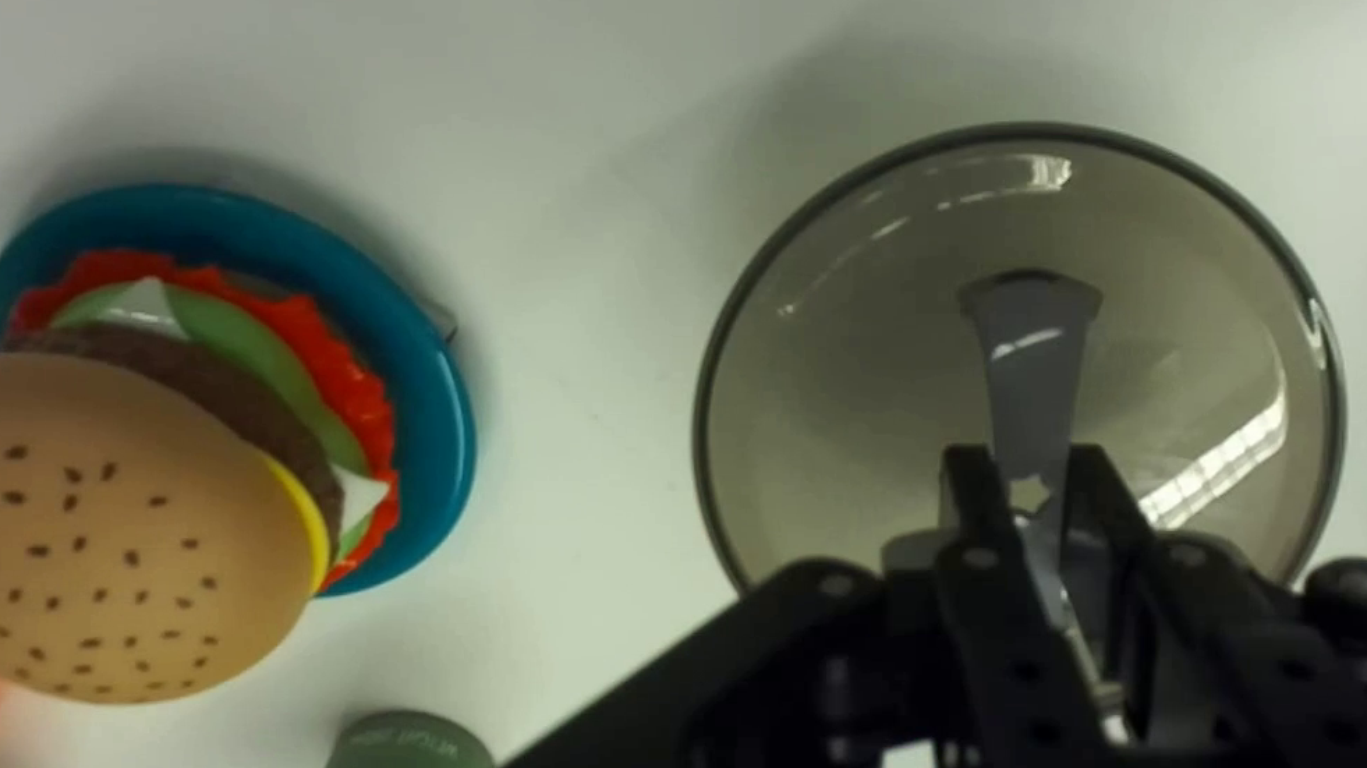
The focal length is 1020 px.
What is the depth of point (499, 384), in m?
0.226
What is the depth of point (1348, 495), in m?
0.245
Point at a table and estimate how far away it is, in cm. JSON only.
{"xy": [590, 297], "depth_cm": 21.7}
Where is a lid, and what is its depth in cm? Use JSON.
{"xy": [938, 360], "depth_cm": 17.1}
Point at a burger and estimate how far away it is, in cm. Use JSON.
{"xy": [117, 506], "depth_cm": 16.2}
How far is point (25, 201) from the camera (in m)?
0.205
